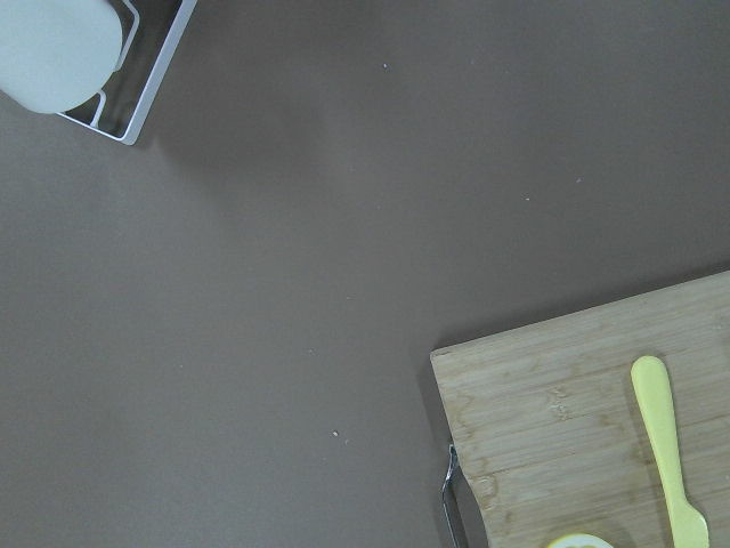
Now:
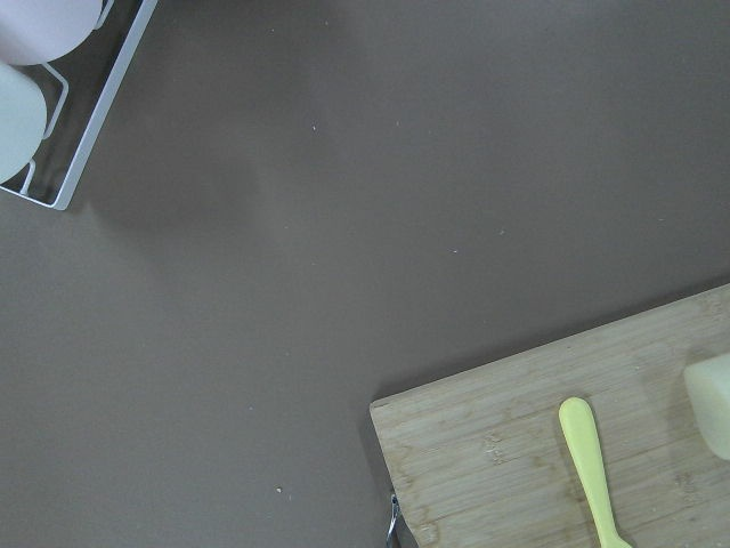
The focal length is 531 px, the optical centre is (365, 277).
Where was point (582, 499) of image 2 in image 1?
[650, 461]
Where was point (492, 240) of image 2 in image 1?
[567, 189]
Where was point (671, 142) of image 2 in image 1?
out of view
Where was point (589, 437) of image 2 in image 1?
[662, 398]
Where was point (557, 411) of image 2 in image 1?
[629, 369]
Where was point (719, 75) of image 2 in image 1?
out of view
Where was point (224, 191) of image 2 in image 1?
[290, 129]
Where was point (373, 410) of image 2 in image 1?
[434, 358]
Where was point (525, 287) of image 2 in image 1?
[600, 239]
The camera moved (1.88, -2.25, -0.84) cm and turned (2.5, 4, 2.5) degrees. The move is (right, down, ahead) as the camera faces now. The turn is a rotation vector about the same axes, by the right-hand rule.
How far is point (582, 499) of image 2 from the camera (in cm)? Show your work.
Same point in image 1: (650, 461)
Lens distortion: small
Without the rotation = (650, 461) rotated by (-2.5, -4, -2.5) degrees = (616, 469)
Parallax in x = 616 - 582 = 34 px
Pixels from centre = 616 - 365 = 251 px
Depth = (focal length · move right - pixels from centre · move ahead) / parallax = (531 · 1.88 - 251 · (-0.84)) / 34 = (998.28 - (-210.84)) / 34 = 1209.12 / 34 = 35.6 cm
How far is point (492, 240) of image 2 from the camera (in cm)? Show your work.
Same point in image 1: (567, 189)
Lens distortion: small
Without the rotation = (567, 189) rotated by (-2.5, -4, -2.5) degrees = (521, 207)
Parallax in y = 207 - 240 = -33 px
Pixels from centre = 207 - 277 = -70 px
Depth = (focal length · move down - pixels from centre · move ahead) / parallax = (531 · (-2.25) - (-70) · (-0.84)) / (-33) = (-1194.75 - 58.8) / (-33) = -1253.55 / (-33) = 38.0 cm
